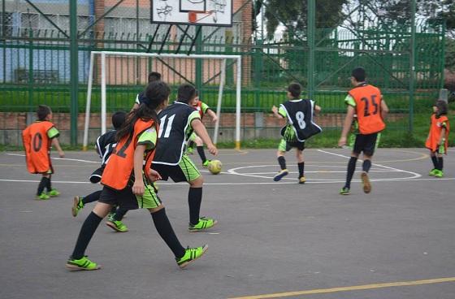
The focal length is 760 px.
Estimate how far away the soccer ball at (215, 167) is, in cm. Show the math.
Opposite edges: (206, 167), (221, 167)
Real size ≈ 28.3 cm
Size in the image = 221 - 206 = 15 px
Distance = focal length × real size / size in the image = 760 × 28.3 / 15 = 1433.9 cm
